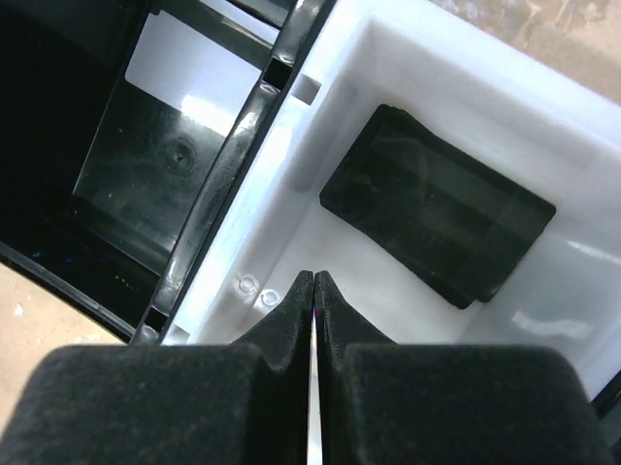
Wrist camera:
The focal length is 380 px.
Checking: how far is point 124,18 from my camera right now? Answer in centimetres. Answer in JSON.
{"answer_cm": 18.0}
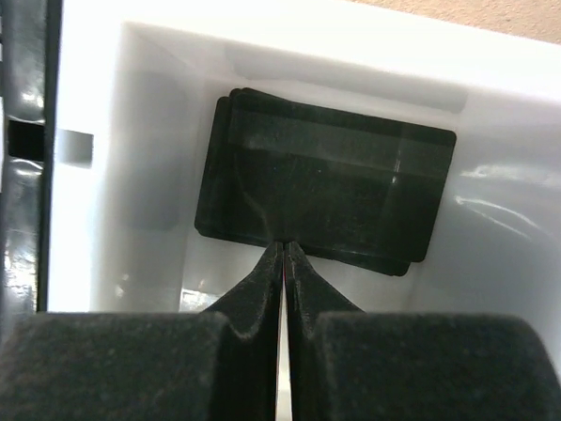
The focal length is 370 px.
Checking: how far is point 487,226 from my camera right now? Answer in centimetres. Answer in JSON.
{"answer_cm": 12.5}
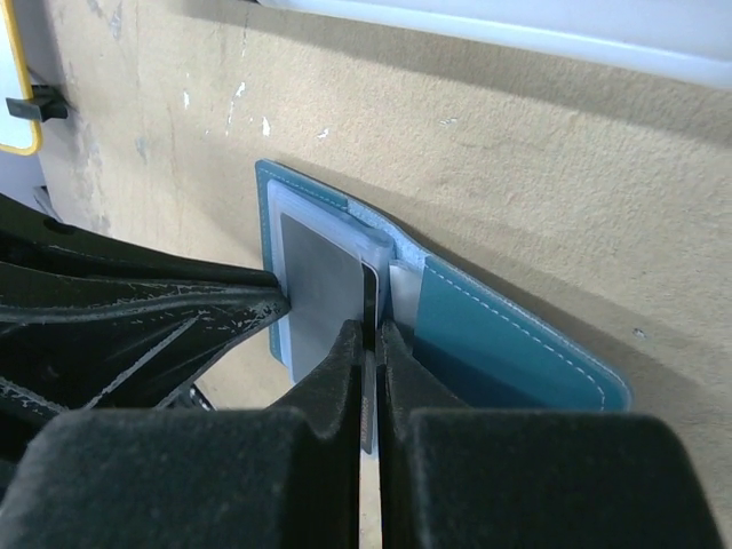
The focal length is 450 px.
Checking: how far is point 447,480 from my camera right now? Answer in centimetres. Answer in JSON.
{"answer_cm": 3.1}
